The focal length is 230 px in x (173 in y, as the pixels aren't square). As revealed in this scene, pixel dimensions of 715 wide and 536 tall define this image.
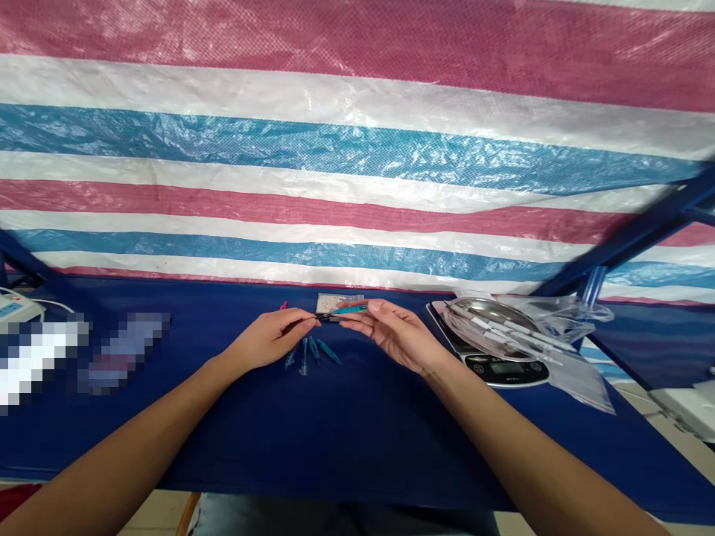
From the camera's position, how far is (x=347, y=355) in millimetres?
397

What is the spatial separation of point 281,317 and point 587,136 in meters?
0.506

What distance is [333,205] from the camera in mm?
394

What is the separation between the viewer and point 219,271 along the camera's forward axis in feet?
1.633

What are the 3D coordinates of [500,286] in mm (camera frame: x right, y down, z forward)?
(302, 55, 583)

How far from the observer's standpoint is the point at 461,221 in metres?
0.452

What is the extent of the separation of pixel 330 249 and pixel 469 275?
0.993ft

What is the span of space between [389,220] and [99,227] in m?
0.561

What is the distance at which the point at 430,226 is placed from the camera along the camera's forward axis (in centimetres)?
45.1

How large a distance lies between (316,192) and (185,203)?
25.0cm

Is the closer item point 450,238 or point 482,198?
point 482,198

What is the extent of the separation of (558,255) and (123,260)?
89.5 centimetres

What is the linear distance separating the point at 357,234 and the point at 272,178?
0.205 m

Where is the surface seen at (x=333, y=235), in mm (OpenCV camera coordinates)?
(-50, -87, 466)

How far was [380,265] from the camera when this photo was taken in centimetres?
53.4

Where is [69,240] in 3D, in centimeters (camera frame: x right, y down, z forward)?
(-59.8, -7.8, 37.6)

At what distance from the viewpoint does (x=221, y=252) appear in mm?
474

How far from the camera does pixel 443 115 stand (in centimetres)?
31.9

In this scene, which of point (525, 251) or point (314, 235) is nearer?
point (314, 235)

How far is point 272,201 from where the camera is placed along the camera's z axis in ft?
1.258

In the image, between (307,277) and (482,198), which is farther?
(307,277)
